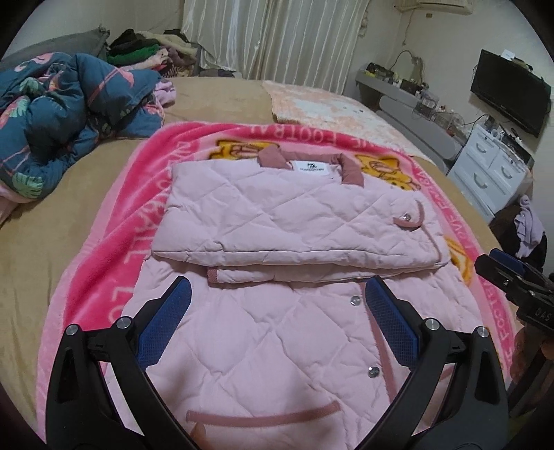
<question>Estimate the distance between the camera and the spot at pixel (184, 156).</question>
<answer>roughly 17.4 inches</answer>
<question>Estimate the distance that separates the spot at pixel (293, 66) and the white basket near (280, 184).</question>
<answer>white basket not visible</answer>
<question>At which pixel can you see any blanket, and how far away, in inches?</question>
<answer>(104, 263), 9.0 inches</answer>
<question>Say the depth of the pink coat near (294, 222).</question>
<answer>roughly 10.3 inches</answer>
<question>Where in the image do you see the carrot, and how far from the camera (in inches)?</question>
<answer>not in this picture</answer>
